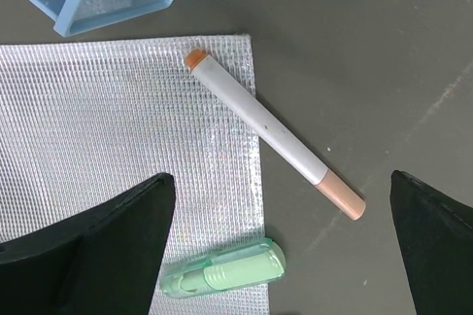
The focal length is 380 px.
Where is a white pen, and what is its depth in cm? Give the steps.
Position in the image: (202, 64)
Endpoints: (189, 53), (360, 215)
Apparent span = sqrt((360 - 189)^2 + (215 - 53)^2) = 236 px
Actual span: about 12.3 cm
Distance = focal length * actual span / apparent span = 380 * 12.3 / 236 = 19.8 cm
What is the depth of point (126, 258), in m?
0.106
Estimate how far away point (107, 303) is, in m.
0.094
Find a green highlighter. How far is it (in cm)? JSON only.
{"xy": [254, 263], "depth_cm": 22.3}
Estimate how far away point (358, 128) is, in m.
0.197
